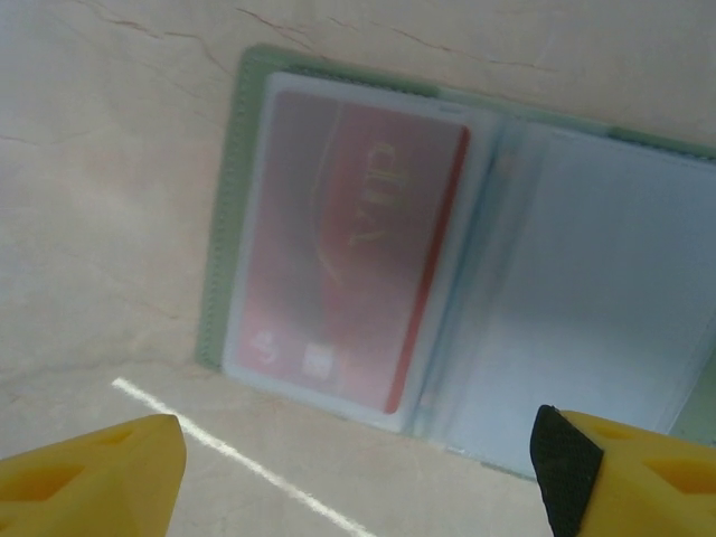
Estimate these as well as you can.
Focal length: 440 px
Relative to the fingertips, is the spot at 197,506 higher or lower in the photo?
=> Lower
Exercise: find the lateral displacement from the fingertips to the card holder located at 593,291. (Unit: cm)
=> Right by 6.4cm
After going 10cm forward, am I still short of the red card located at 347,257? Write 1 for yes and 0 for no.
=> 0
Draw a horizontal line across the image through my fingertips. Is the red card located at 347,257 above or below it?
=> Above
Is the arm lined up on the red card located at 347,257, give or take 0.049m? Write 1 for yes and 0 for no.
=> 1
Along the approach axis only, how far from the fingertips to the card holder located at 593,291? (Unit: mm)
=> 36mm
